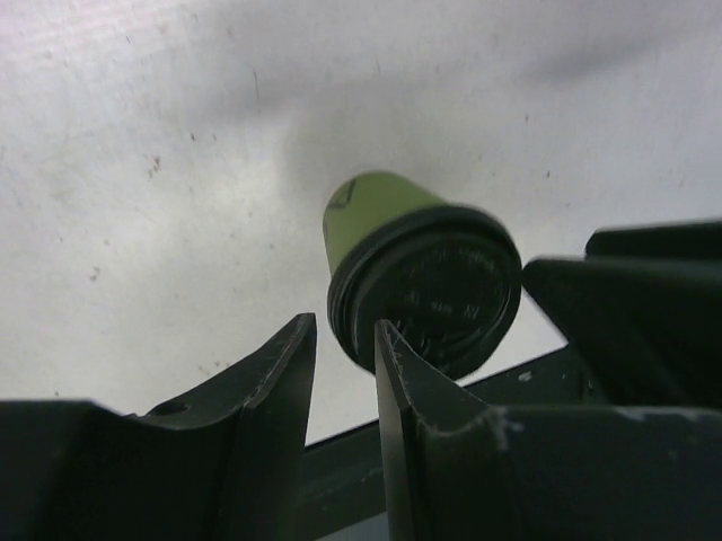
Say the depth of point [454, 156].
(A) 13 cm (B) 29 cm
-> B
how far between point [128, 98] and point [134, 212]
(A) 6 cm (B) 10 cm
-> A
In three-dimensional space, how far apart are point [646, 153] and point [454, 156]?
(A) 16 cm (B) 4 cm (C) 7 cm
-> A
Pick the nearer of point [599, 298] and point [226, 303].
(A) point [226, 303] (B) point [599, 298]
-> B
Identify the one closer to the camera: point [142, 346] or point [134, 212].
(A) point [142, 346] (B) point [134, 212]
-> B
the depth at point [646, 153]?
(A) 50 cm (B) 32 cm
-> B
